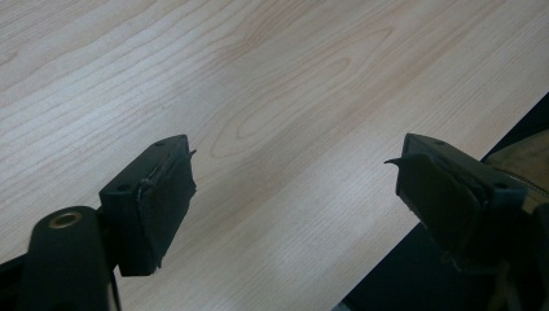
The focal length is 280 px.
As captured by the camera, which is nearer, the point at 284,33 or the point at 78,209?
the point at 78,209

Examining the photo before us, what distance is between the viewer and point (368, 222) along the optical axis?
7.84 inches

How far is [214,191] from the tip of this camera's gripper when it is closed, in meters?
0.091

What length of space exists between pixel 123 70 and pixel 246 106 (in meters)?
0.084

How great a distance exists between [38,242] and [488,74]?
303mm

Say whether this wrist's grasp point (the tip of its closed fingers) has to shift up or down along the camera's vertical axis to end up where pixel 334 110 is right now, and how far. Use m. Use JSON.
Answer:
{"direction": "up", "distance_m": 0.035}

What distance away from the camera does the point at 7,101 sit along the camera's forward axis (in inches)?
6.70

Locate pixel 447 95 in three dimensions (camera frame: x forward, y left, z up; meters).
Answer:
(0.225, -0.139, 0.049)

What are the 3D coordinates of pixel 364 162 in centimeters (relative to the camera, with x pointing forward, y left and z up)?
(20.5, -6.5, -0.5)

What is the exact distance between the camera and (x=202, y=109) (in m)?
0.190

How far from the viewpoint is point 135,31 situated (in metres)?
0.189

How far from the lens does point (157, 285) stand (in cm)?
17.1

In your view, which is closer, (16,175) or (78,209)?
(78,209)

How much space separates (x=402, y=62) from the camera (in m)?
0.222

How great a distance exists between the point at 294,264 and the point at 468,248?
0.131 meters

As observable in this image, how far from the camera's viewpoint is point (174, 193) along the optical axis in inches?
3.48

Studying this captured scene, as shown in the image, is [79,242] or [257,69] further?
[257,69]

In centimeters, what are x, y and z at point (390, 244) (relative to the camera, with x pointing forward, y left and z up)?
(20.0, -8.3, -6.3)

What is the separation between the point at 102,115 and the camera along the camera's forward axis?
179 millimetres

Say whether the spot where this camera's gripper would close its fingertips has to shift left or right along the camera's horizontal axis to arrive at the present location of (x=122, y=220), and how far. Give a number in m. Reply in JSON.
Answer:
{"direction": "left", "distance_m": 0.048}

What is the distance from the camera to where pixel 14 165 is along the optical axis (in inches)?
6.56

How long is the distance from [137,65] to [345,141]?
0.152 m

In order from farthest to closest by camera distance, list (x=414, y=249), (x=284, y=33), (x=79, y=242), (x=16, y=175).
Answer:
(x=414, y=249) > (x=284, y=33) > (x=16, y=175) > (x=79, y=242)

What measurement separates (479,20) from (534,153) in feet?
0.491

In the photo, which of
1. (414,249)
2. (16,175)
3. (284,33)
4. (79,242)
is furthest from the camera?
(414,249)

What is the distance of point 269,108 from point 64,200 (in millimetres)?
141

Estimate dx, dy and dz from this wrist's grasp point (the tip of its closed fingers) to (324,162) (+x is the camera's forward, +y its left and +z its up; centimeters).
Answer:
(8.8, -2.5, -0.3)
